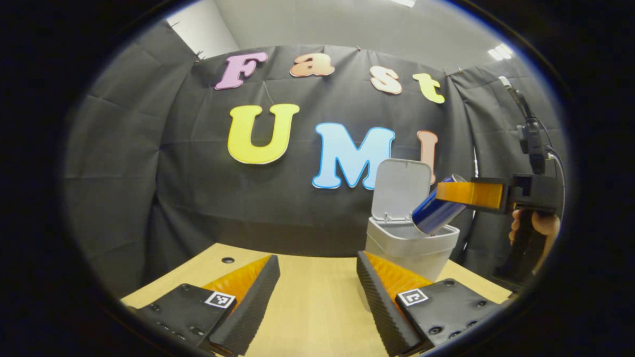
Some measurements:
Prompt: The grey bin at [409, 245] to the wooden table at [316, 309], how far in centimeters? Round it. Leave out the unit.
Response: 34

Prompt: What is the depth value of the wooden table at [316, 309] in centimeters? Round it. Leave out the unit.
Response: 35

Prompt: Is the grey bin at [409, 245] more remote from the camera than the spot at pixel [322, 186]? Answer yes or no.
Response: No.

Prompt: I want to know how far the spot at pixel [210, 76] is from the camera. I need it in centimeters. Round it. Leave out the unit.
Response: 76

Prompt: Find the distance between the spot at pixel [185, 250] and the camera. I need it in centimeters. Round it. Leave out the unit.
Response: 72

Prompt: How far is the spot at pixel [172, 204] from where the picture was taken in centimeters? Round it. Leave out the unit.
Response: 72

